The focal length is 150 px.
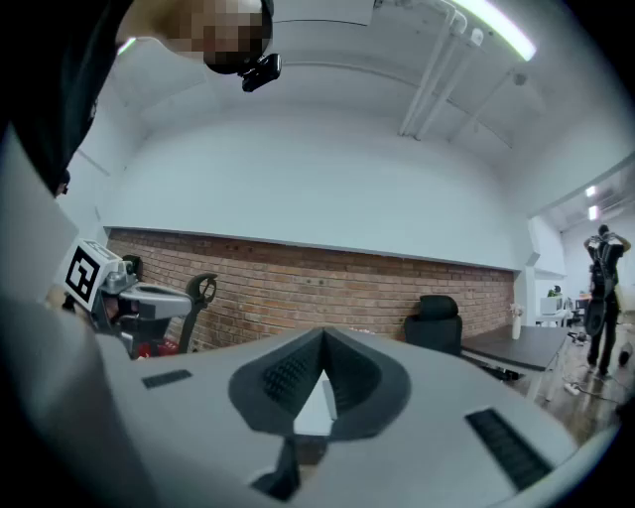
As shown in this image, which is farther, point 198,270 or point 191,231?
point 198,270

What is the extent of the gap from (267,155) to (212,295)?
44.21 inches

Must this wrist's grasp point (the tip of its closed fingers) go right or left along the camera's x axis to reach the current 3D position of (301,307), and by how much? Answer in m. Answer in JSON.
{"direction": "left", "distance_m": 0.133}

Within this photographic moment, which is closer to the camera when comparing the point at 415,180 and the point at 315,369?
the point at 315,369

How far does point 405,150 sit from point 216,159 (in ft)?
5.85

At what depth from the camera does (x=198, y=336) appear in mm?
852

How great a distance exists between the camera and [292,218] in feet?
3.13

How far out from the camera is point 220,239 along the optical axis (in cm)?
104.2

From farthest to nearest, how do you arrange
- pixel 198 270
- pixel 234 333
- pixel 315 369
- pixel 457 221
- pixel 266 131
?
pixel 266 131 > pixel 457 221 > pixel 198 270 > pixel 234 333 > pixel 315 369

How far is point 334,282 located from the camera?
1.02m

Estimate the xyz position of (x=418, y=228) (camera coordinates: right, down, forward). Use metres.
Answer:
(0.716, -0.181, 1.000)

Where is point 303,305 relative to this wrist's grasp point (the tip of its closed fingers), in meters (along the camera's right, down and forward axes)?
(-0.120, 0.297, 0.861)

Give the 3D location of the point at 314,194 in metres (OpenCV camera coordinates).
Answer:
(-0.056, -0.405, 1.006)

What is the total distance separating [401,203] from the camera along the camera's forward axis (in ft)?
3.41

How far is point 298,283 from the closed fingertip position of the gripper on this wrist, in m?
0.92

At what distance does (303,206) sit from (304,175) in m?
0.28

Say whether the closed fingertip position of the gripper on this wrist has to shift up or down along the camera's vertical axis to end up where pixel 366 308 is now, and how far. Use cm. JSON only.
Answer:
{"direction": "down", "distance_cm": 33.1}

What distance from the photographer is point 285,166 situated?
1.05m

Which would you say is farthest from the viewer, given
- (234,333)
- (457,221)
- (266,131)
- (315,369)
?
(266,131)

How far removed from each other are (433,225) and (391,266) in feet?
1.57

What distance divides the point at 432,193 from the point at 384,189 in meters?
0.48

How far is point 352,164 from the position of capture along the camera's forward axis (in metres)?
1.10

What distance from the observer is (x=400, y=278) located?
1047 millimetres

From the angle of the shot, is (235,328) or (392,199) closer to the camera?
(235,328)

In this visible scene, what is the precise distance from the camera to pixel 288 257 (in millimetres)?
1038

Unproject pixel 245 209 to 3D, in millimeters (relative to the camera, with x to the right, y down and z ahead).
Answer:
(-530, -299, 951)

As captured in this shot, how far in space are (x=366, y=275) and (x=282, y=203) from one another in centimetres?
77.2
